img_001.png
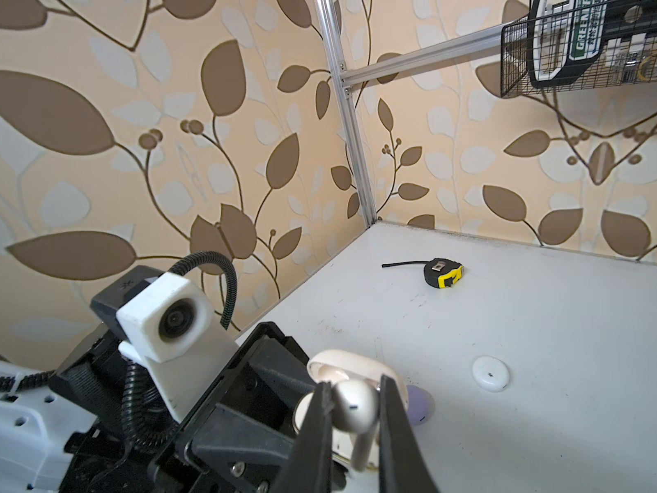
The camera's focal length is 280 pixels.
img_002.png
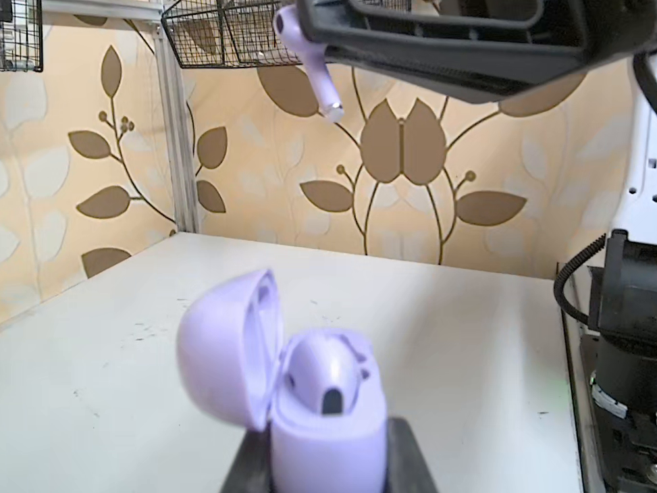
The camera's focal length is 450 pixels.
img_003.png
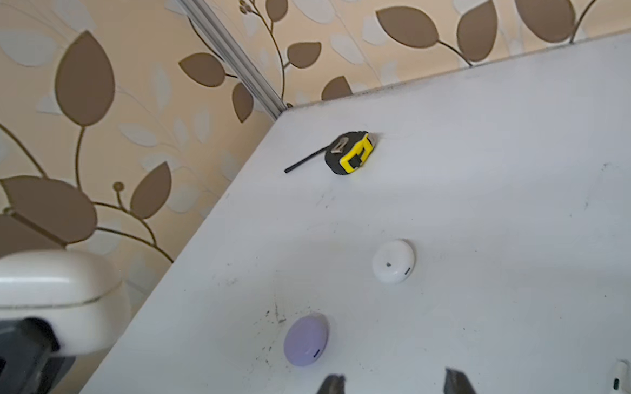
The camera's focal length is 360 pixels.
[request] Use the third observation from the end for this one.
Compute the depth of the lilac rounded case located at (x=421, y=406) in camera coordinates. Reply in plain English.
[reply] The estimated depth of the lilac rounded case located at (x=421, y=406) from the camera is 15.5 inches.
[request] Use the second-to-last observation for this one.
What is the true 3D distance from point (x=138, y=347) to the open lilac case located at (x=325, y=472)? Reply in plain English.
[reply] Straight-line distance, point (x=138, y=347) to the open lilac case located at (x=325, y=472): 21.3 inches.
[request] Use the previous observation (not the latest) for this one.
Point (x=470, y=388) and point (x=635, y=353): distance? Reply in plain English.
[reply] distance from point (x=470, y=388) to point (x=635, y=353) is roughly 5.8 inches
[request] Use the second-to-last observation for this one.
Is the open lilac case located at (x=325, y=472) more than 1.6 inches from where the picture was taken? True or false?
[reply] True
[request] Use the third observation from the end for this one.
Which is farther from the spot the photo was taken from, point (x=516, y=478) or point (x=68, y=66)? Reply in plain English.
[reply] Between point (x=516, y=478) and point (x=68, y=66), the more distant from the lens is point (x=68, y=66).
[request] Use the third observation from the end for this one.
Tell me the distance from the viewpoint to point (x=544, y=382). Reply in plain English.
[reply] Relative to the camera, point (x=544, y=382) sits at a depth of 14.5 inches.
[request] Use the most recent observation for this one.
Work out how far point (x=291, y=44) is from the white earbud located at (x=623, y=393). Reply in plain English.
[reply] The straight-line distance between point (x=291, y=44) and the white earbud located at (x=623, y=393) is 29.9 inches.
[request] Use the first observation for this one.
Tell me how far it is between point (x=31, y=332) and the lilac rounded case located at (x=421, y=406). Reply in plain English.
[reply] distance from point (x=31, y=332) to the lilac rounded case located at (x=421, y=406) is roughly 24.5 inches
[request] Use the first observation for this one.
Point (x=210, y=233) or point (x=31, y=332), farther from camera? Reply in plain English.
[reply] Ranking point (x=210, y=233) and point (x=31, y=332) by depth, the farther comes out as point (x=210, y=233).
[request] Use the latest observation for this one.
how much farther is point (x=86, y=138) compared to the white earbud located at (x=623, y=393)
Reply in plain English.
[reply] Point (x=86, y=138) is more remote from the camera than the white earbud located at (x=623, y=393) by 19.9 inches.
